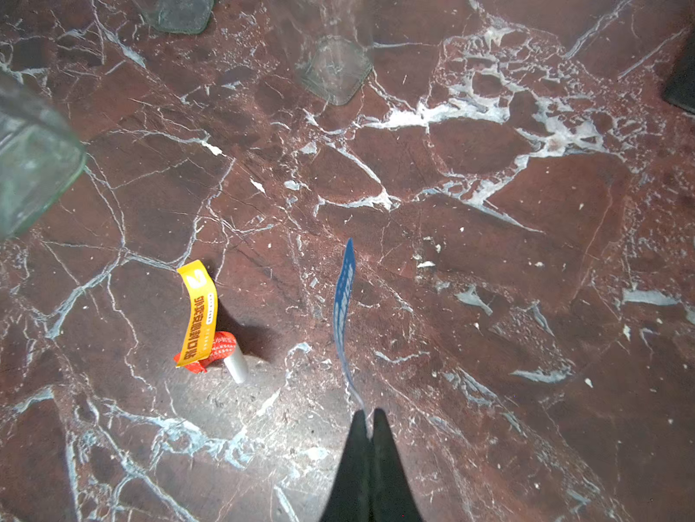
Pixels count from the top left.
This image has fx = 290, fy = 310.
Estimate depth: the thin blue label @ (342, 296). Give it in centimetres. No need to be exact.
~21cm
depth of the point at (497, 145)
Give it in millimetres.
~216mm
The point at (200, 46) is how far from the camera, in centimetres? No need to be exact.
~27cm
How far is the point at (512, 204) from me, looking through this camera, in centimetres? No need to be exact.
~21cm
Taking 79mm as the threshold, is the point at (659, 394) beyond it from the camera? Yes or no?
yes
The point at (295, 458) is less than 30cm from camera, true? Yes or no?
yes
